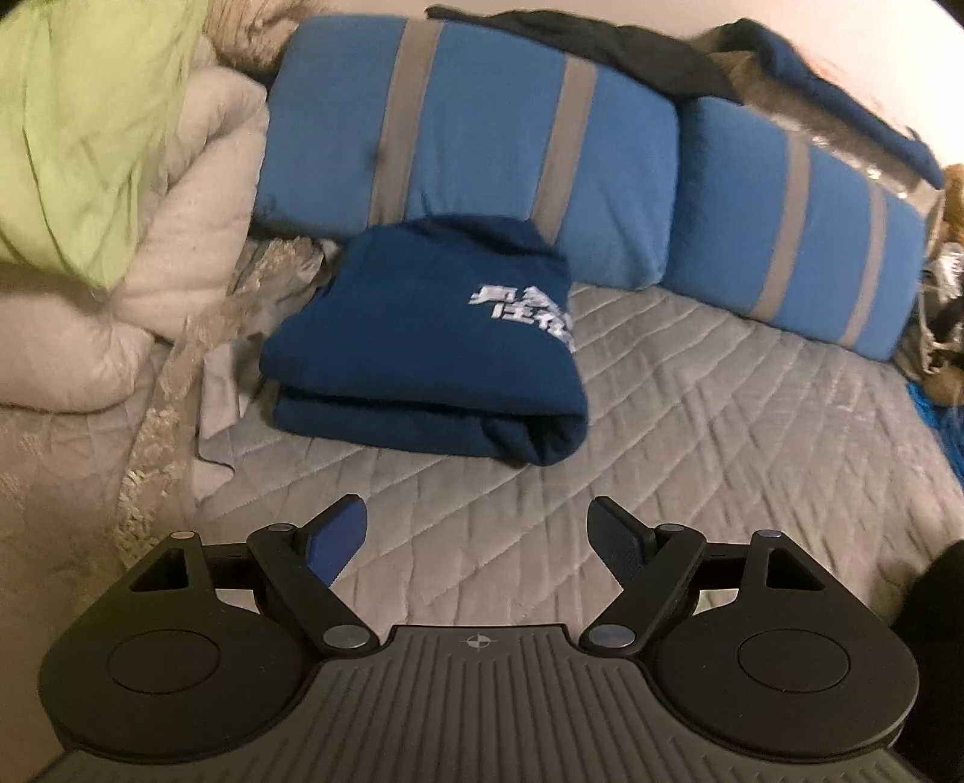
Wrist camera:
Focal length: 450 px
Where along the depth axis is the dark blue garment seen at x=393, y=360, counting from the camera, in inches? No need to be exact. 12 in
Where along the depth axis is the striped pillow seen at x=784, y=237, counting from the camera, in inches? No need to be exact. 21 in
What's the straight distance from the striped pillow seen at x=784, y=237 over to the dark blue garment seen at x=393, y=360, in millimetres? 628 mm
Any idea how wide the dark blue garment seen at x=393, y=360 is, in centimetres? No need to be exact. 23 cm
